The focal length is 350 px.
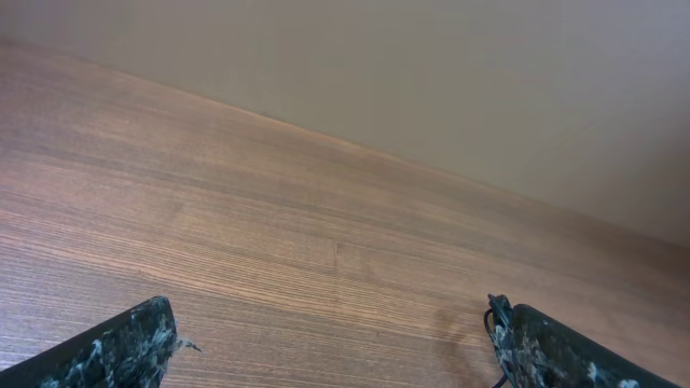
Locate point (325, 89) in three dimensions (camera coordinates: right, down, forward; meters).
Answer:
(-0.033, -0.173, 0.578)

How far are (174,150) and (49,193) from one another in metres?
0.14

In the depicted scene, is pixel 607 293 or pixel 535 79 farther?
pixel 535 79

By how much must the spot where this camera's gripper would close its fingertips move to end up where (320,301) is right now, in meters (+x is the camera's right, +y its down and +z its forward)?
(-0.021, 0.061, 0.215)

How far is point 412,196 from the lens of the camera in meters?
0.54

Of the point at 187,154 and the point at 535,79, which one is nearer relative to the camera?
the point at 187,154

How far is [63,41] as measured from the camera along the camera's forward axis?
20.52 inches

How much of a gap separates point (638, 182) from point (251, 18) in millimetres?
795

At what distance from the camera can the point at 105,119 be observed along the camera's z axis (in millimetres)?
424

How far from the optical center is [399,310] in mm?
335

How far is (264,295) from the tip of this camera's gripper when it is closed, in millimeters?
217

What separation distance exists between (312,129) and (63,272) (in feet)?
1.40

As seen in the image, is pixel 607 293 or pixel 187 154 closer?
pixel 187 154

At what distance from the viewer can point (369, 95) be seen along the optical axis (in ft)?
1.92

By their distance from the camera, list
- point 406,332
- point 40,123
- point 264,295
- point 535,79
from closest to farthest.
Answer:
point 264,295
point 406,332
point 40,123
point 535,79

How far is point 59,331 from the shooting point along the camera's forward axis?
0.22 m

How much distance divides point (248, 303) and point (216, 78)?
41.2 centimetres

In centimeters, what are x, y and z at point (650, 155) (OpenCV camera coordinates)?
(59.1, -7.6, 67.0)

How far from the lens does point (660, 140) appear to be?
0.65 m

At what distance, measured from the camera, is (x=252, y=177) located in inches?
17.07

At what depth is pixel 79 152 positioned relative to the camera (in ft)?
1.18

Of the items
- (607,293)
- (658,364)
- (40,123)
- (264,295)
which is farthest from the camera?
(607,293)

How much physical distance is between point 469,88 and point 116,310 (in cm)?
56.5

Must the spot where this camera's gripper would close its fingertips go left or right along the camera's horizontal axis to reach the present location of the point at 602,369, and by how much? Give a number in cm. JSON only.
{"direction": "right", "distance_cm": 4.7}

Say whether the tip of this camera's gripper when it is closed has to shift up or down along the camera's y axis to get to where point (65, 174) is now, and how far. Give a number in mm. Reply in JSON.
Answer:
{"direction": "up", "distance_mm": 54}

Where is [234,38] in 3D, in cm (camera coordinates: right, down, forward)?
(-16.8, -23.8, 52.8)

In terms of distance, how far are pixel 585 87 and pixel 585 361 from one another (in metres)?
0.67
